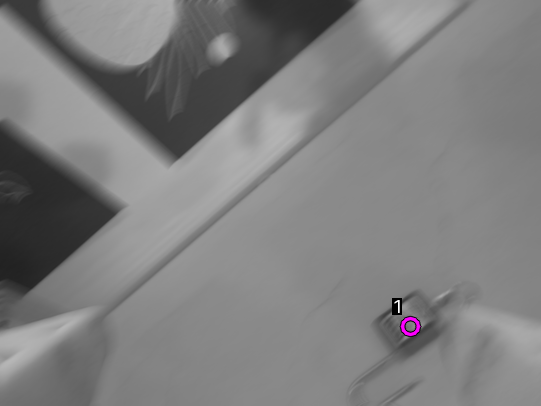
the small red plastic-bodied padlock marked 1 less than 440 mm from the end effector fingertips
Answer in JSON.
{"result": true}
